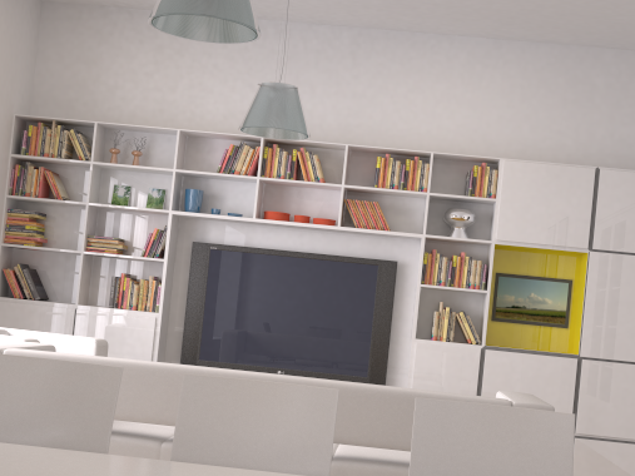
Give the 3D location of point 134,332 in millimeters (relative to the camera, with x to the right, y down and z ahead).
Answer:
(-1438, 746, 8734)

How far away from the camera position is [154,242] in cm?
886

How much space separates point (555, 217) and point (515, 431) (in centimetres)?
548

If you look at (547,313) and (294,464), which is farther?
(547,313)

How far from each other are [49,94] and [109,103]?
51 centimetres

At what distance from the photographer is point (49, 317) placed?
880 centimetres

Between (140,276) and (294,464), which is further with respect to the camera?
(140,276)

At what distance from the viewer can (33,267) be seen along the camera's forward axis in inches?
360

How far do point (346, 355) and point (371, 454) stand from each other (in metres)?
3.75

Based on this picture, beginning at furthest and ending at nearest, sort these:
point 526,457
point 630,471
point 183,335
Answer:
1. point 183,335
2. point 630,471
3. point 526,457

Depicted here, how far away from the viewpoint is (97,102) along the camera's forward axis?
9.29 meters

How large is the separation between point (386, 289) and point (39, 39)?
11.7 ft

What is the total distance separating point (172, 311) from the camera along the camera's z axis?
9021mm

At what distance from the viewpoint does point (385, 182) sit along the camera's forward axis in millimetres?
8770

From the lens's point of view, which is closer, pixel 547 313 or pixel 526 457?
pixel 526 457

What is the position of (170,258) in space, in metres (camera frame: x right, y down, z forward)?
(-1.17, 0.17, 8.89)

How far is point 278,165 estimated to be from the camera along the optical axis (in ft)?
28.9

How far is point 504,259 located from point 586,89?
1541 mm

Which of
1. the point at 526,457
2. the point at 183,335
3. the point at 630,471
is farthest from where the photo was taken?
the point at 183,335

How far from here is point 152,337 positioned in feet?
28.6

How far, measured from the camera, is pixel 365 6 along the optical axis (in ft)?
28.0

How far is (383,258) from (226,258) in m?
1.27

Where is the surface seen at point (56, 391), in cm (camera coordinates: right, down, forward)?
(-79, 47, 337)
